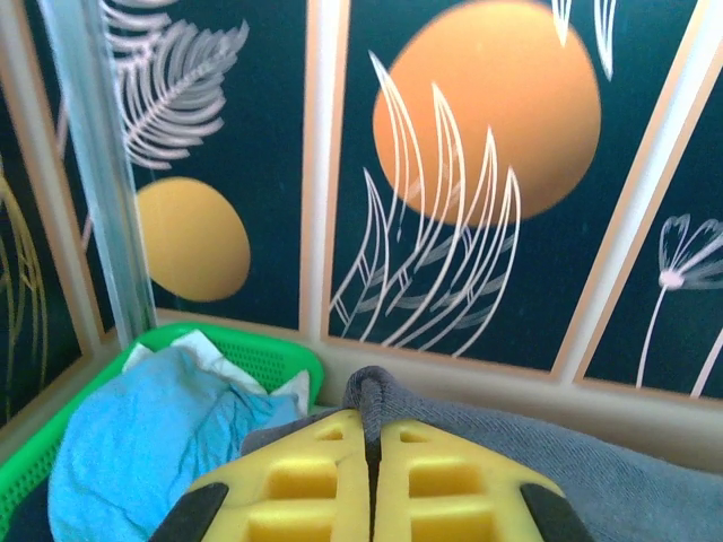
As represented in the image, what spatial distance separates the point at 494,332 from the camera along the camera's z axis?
1.904 feet

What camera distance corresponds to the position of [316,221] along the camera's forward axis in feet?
1.78

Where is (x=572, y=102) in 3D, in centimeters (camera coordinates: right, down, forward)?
(21.0, -16.9, 43.7)

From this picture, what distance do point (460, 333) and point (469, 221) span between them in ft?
0.52

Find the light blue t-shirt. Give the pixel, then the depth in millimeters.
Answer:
[147, 424], 468 millimeters

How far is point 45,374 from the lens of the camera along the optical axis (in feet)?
1.65

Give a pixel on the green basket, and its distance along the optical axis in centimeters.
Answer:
[271, 359], 62.8 centimeters

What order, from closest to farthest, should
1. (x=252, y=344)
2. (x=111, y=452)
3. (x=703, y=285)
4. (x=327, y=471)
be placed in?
(x=327, y=471), (x=111, y=452), (x=703, y=285), (x=252, y=344)

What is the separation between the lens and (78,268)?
52.6cm

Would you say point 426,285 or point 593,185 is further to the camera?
point 426,285

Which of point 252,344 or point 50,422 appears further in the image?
point 252,344

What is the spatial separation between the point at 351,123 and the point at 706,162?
0.36 meters

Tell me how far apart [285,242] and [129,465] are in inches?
11.65

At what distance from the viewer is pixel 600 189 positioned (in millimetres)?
473

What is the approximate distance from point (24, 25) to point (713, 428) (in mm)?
924

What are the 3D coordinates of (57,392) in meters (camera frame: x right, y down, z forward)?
(-0.351, 0.138, 0.514)

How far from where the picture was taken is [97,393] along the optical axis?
0.49m

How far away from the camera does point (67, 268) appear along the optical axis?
0.51 meters

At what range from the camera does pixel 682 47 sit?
403 mm
